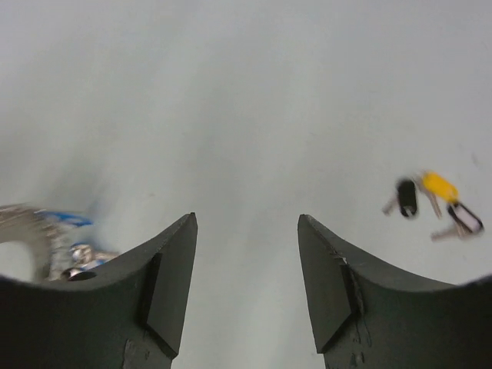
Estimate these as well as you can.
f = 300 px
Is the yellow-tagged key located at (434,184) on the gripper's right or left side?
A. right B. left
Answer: A.
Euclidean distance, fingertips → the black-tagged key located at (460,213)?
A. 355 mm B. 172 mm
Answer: A.
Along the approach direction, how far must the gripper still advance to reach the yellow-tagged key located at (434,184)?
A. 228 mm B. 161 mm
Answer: B.
